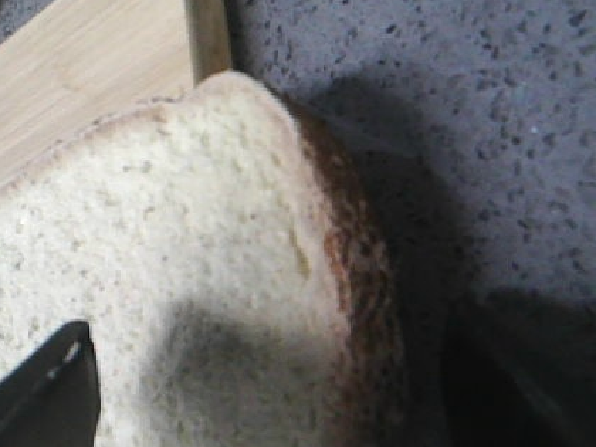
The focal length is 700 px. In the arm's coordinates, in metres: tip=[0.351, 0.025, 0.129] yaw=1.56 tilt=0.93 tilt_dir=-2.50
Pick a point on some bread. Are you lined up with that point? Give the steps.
Bread: at (199, 226)
Going straight down, the gripper lands at: (280, 365)
Gap right in the picture ≈ -0.018 m
Gap up in the picture ≈ 0.028 m
Picture right, in the arm's axes = (cos(yaw), sin(yaw)) = (cos(1.56), sin(1.56)) = (0.011, 1.000)
Picture up, in the arm's axes = (-sin(yaw), cos(yaw)) = (-1.000, 0.011)
Move = gap right × picture right + gap up × picture up = -0.018 × (0.011, 1.000) + 0.028 × (-1.000, 0.011) = (-0.028, -0.018) m
New position = tip + move = (0.351, 0.025) + (-0.028, -0.018) = (0.323, 0.007) m
Length of the move = √((-0.028)² + (-0.018)²) = 0.033 m
Lined up (within 0.02 m)? 0.033 ≥ 0.02, so no
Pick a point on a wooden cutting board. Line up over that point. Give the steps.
Wooden cutting board: at (135, 33)
Going straight down, the gripper lands at: (280, 365)
Gap right in the picture ≈ -0.064 m
Gap up in the picture ≈ 0.095 m
Picture right, in the arm's axes = (cos(yaw), sin(yaw)) = (cos(1.56), sin(1.56)) = (0.011, 1.000)
Picture up, in the arm's axes = (-sin(yaw), cos(yaw)) = (-1.000, 0.011)
Move = gap right × picture right + gap up × picture up = -0.064 × (0.011, 1.000) + 0.095 × (-1.000, 0.011) = (-0.096, -0.063) m
New position = tip + move = (0.351, 0.025) + (-0.096, -0.063) = (0.255, -0.038) m
Length of the move = √((-0.096)² + (-0.063)²) = 0.115 m
Already lined up (within 0.02 m)? 0.115 ≥ 0.02, so no
